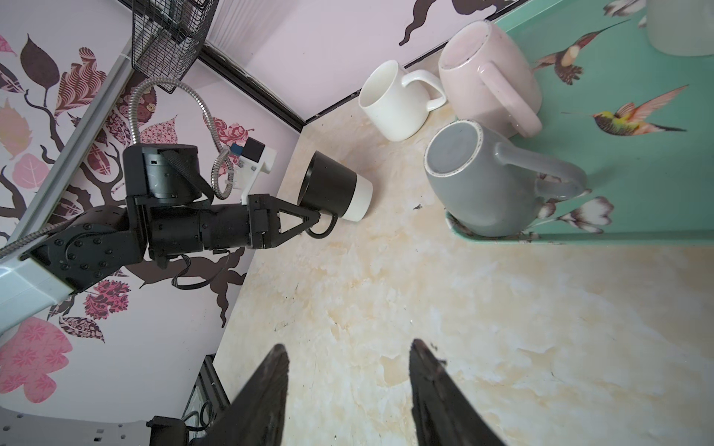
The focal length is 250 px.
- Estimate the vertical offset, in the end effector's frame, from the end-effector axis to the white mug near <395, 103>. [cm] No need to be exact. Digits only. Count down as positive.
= -6
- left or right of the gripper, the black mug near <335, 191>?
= left
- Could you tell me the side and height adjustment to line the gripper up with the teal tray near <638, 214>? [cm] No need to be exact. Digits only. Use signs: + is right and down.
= (22, 0)
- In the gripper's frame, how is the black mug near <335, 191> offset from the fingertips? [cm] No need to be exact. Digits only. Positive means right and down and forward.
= (-1, 5, 28)
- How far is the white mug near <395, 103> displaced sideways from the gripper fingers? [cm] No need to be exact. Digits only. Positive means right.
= 8
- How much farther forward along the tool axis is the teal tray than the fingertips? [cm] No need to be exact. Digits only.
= 10
